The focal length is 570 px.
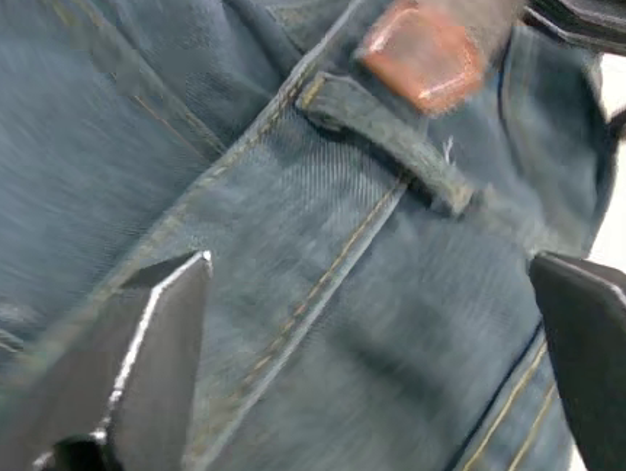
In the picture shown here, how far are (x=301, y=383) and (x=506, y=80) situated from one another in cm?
17.1

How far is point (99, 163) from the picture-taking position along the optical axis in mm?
149

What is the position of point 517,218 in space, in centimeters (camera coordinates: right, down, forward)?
(7.0, -0.6, 19.3)

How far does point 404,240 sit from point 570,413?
0.077 metres

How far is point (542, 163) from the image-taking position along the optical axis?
22.2cm

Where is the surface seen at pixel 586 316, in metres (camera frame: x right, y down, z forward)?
(0.038, 0.011, 0.079)

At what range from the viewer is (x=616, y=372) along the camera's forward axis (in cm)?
7.1

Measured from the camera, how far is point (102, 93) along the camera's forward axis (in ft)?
0.537

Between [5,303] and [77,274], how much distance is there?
0.60 inches

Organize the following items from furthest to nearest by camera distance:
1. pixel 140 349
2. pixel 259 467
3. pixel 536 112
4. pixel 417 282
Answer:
pixel 536 112, pixel 417 282, pixel 259 467, pixel 140 349

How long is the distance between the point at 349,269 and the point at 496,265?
0.051 m

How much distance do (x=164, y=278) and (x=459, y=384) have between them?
0.091 metres

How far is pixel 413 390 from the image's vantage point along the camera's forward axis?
136mm

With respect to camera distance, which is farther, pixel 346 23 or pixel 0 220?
pixel 346 23

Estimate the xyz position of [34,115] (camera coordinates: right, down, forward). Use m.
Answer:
(-0.074, -0.032, 0.152)

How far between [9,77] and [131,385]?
0.424 ft

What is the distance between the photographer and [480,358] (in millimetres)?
148

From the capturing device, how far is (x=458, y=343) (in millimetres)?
147

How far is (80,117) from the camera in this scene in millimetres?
156

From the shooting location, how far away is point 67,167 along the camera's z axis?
0.145 meters

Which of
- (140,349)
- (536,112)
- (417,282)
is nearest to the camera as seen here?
(140,349)

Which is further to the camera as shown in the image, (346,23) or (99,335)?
(346,23)

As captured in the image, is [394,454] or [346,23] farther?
[346,23]
